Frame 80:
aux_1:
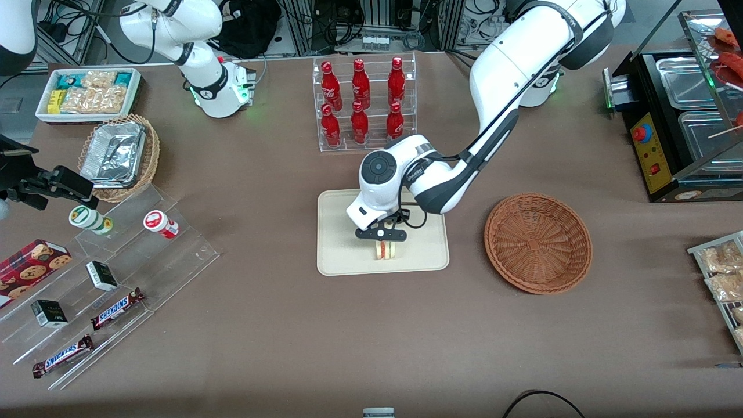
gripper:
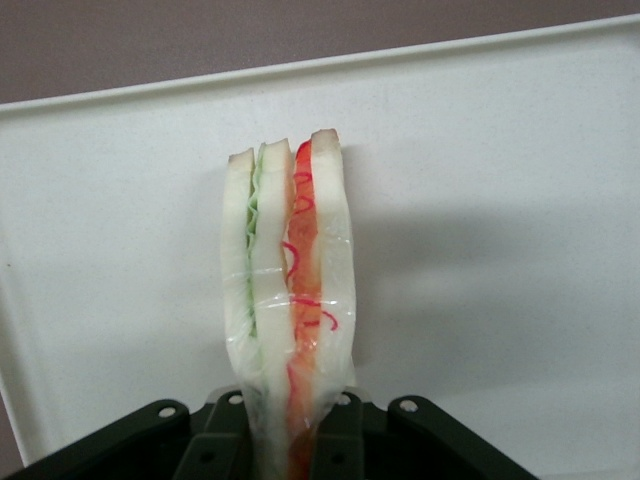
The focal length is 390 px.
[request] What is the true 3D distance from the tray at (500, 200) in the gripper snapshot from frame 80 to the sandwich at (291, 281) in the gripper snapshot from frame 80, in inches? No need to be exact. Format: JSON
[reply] {"estimate_in": 5}
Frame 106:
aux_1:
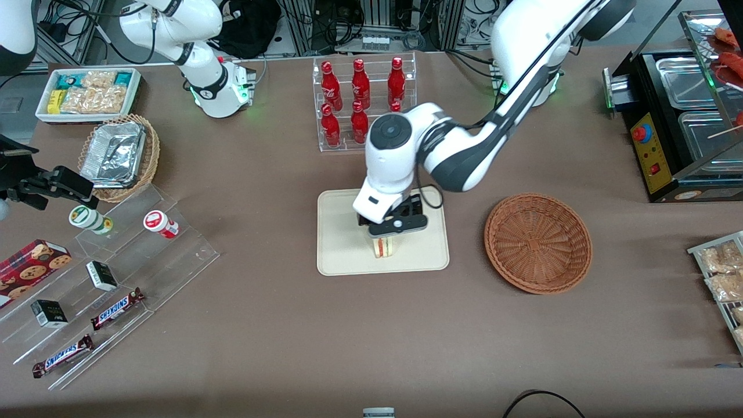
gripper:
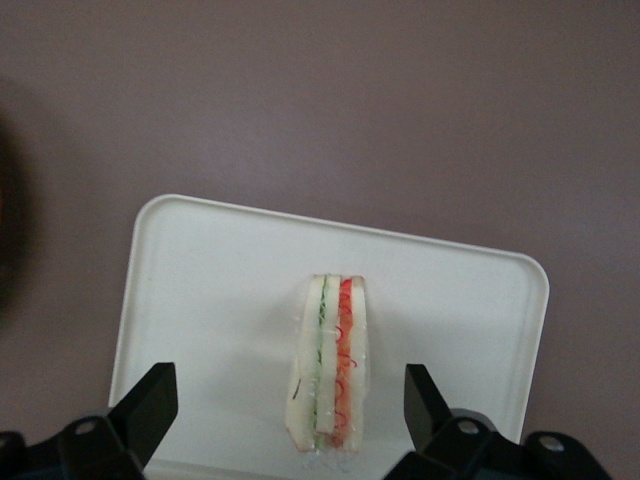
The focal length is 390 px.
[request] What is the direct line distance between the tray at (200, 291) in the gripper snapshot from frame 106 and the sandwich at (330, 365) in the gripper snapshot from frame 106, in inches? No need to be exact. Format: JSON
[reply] {"estimate_in": 6}
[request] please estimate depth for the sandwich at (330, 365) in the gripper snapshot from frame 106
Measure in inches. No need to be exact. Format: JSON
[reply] {"estimate_in": 11}
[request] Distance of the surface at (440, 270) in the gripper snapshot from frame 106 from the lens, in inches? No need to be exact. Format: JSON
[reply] {"estimate_in": 14}
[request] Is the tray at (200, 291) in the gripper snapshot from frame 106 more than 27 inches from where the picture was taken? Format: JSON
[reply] {"estimate": false}
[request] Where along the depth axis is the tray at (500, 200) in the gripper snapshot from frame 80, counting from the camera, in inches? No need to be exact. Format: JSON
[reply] {"estimate_in": 8}
